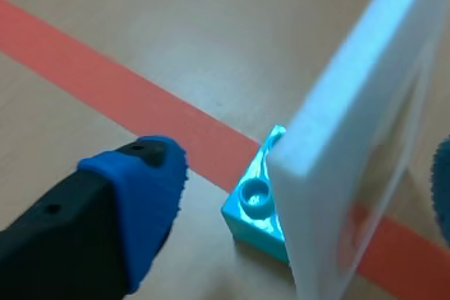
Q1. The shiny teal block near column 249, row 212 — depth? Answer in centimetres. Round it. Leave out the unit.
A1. 13

